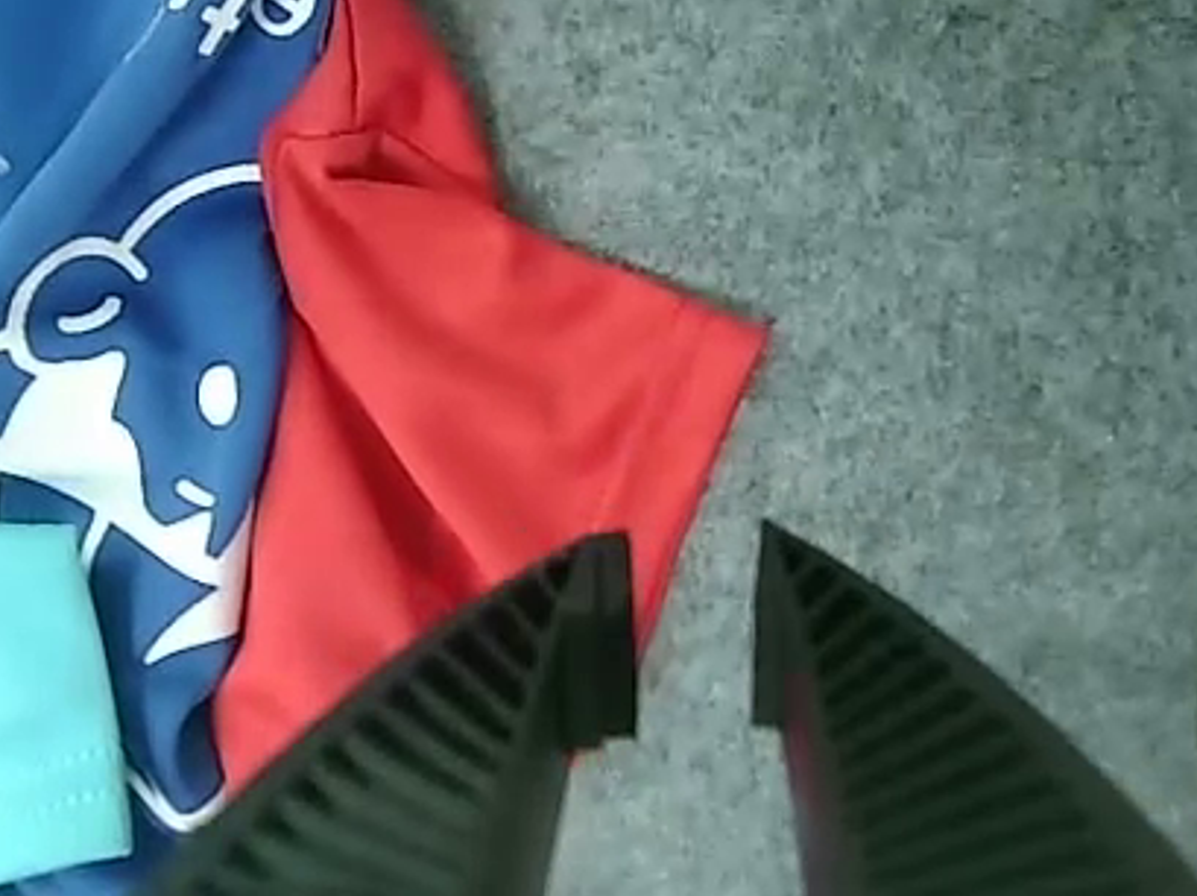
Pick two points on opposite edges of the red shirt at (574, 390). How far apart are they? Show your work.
Real span ≈ 8.4 cm
Endpoints: (289, 366), (735, 405)
Span in pixels = √((735 − 289)² + (405 − 366)²) = 448 px
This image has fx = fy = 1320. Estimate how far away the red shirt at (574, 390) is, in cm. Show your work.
Depth = focal length × real span / span in pixels = 1320 × 8.4 / 448 = 24.8 cm
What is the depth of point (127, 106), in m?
0.223
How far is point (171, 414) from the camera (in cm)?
24.0
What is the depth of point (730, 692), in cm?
26.4
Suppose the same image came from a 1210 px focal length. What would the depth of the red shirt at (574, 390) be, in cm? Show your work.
Depth = focal length × real span / span in pixels = 1210 × 8.4 / 448 = 22.7 cm
